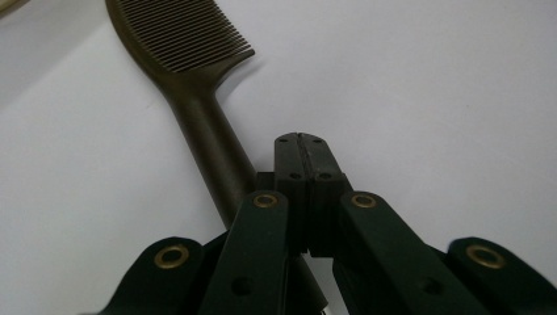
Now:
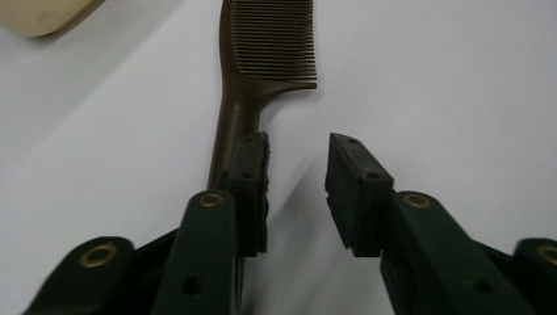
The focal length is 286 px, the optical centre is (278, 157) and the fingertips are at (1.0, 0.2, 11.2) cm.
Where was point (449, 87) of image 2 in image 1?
[424, 86]
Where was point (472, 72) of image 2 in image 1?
[446, 72]
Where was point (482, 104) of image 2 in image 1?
[457, 105]
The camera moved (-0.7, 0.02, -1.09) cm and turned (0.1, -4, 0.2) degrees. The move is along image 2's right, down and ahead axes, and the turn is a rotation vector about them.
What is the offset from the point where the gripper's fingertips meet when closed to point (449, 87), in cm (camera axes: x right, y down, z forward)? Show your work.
In image 1: (424, 86)
Lens distortion: small
With the camera's turn undone = (424, 86) rotated by (-0.1, 4, -0.2) degrees = (450, 83)
Shift in y = 83 − 87 = -4 px, too small to triangulate
Depth ≈ 13.8 cm
Right of the camera = (x − centre x) × depth ÷ focal length = (449 − 278) × 13.8 ÷ 286 = 8.3 cm
Down from the camera = (y − centre y) × depth ÷ focal length = (87 − 157) × 13.8 ÷ 286 = -3.4 cm
From the fingertips = (right, down, depth) − fingertips = (8.3, -3.4, 13.8) − (1.0, 0.2, 11.2) = (7.3, -3.6, 2.6) cm
Between the fingers? no
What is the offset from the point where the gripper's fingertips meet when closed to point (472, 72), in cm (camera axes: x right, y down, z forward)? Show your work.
In image 1: (446, 72)
Lens distortion: small
With the camera's turn undone = (446, 72) rotated by (-0.1, 4, -0.2) degrees = (474, 68)
Shift in y = 68 − 72 = -4 px, too small to triangulate
Depth ≈ 13.9 cm
Right of the camera = (x − centre x) × depth ÷ focal length = (472 − 278) × 13.9 ÷ 286 = 9.4 cm
Down from the camera = (y − centre y) × depth ÷ focal length = (72 − 157) × 13.9 ÷ 286 = -4.1 cm
From the fingertips = (right, down, depth) − fingertips = (9.4, -4.1, 13.9) − (1.0, 0.2, 11.2) = (8.4, -4.3, 2.7) cm
Between the fingers? no
